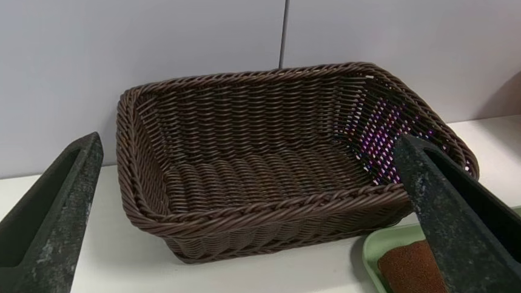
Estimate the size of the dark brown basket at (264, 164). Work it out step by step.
Physical span ~ 29.8 cm
Edge pixels: (118, 180), (454, 132)
Apparent span = sqrt((454 - 118)**2 + (180 - 132)**2) = 339 px
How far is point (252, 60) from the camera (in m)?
0.426
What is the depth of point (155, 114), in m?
0.424
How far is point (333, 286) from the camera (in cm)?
34.9
